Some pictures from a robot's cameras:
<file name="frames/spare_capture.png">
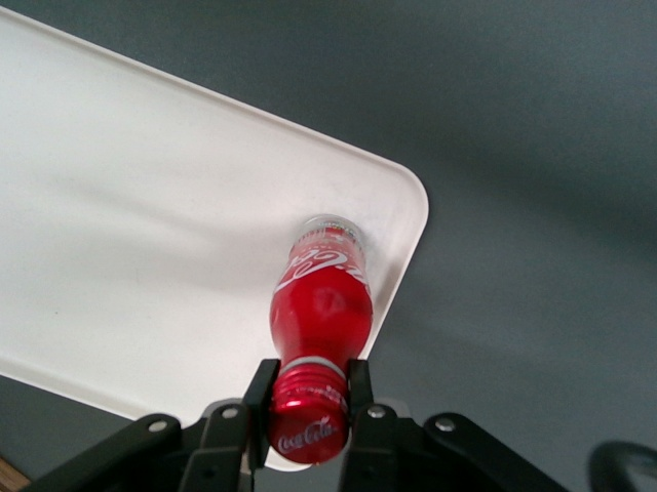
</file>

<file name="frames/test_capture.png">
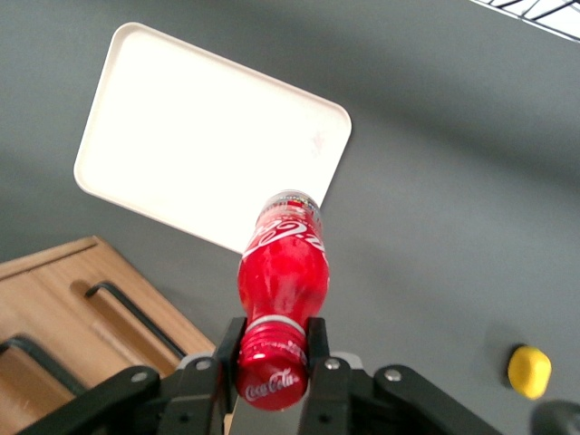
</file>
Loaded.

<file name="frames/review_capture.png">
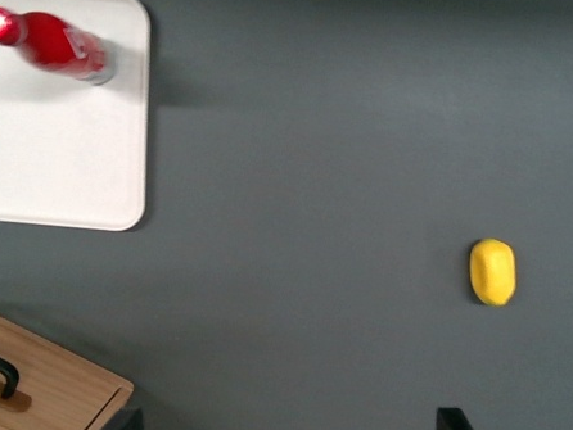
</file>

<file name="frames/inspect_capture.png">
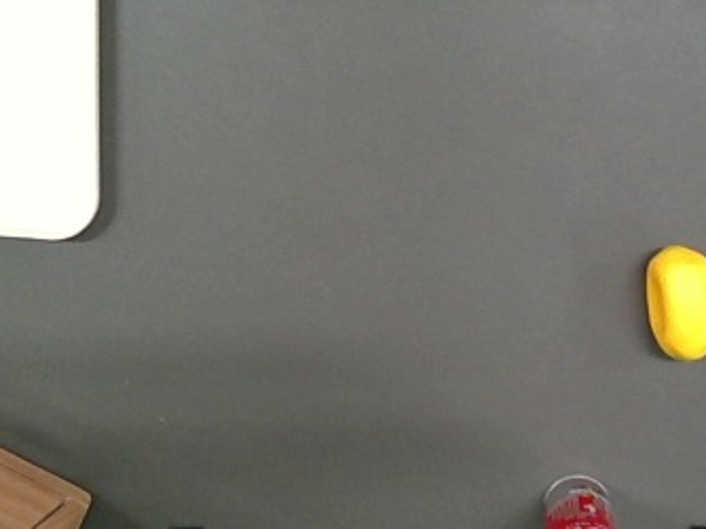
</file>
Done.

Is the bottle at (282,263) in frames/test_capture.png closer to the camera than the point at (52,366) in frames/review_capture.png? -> Yes.
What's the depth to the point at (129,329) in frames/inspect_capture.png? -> ~25.6 inches.
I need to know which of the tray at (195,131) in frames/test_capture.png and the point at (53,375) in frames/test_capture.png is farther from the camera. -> The tray at (195,131) in frames/test_capture.png.
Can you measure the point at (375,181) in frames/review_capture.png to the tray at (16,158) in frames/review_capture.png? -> ~16.8 inches.
